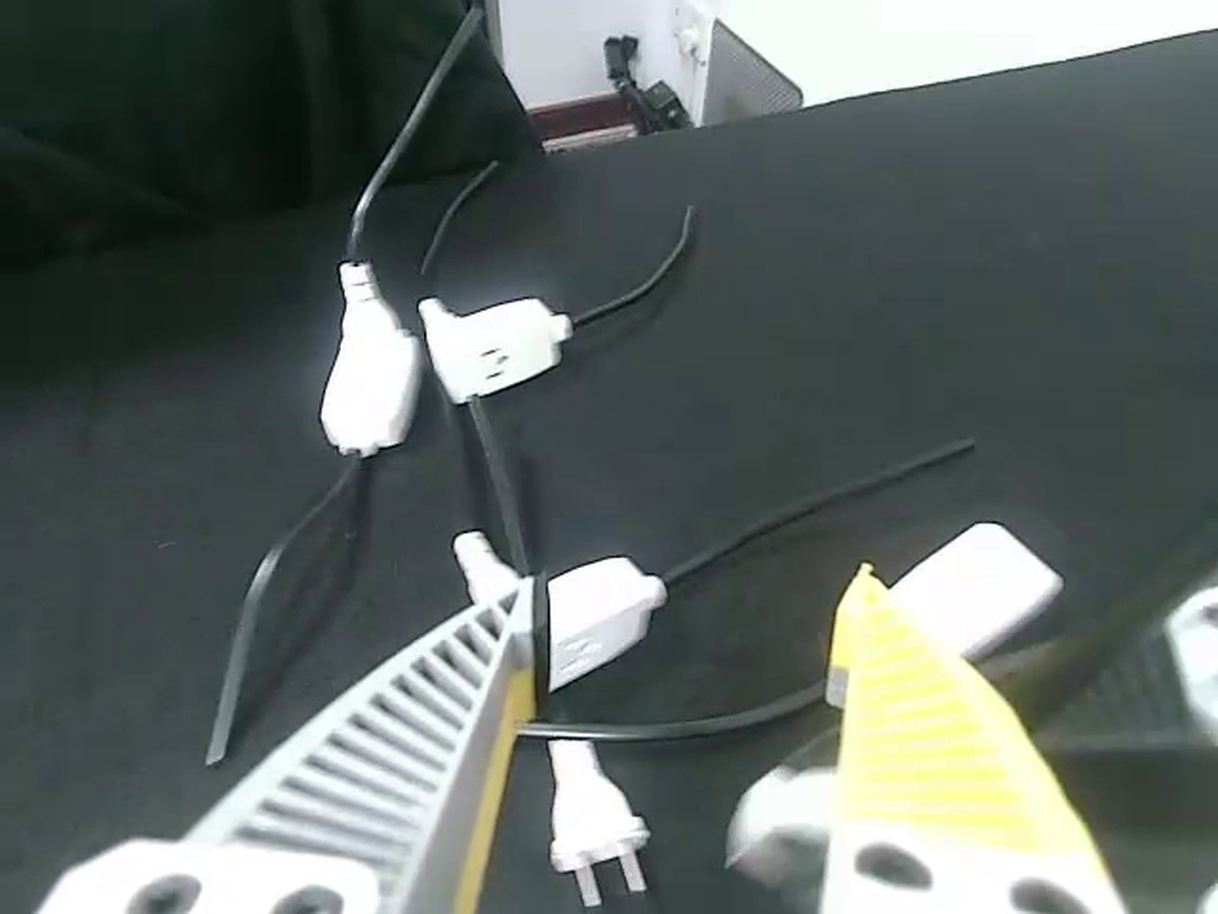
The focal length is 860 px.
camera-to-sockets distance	13.6 in
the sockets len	2.1 in
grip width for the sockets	1.3 in
